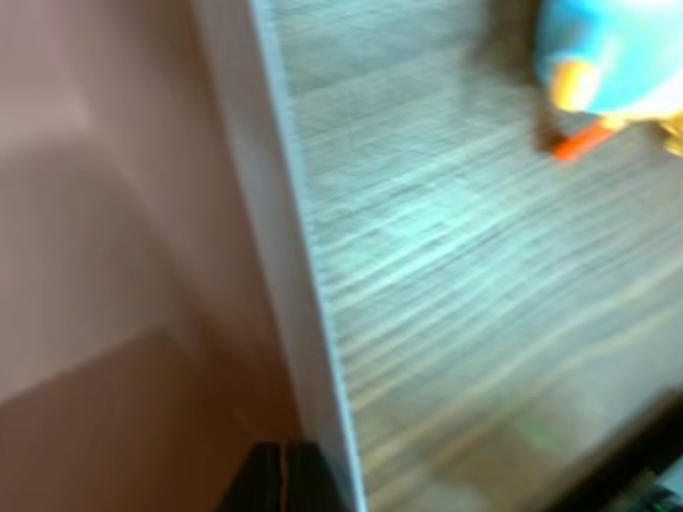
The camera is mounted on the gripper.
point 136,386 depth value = 6.1 in
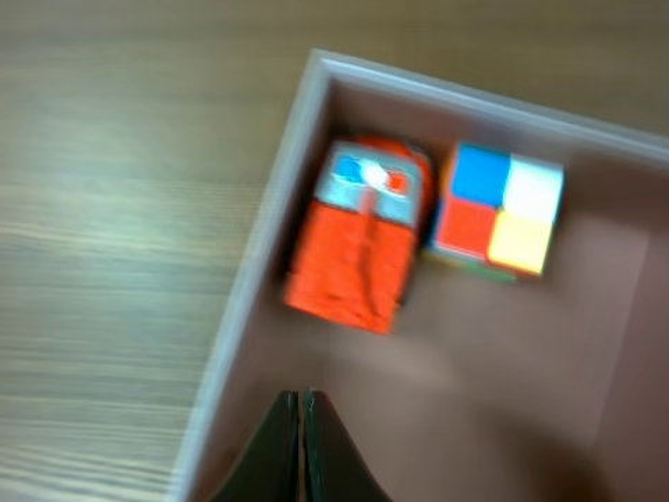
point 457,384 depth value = 10.0 in
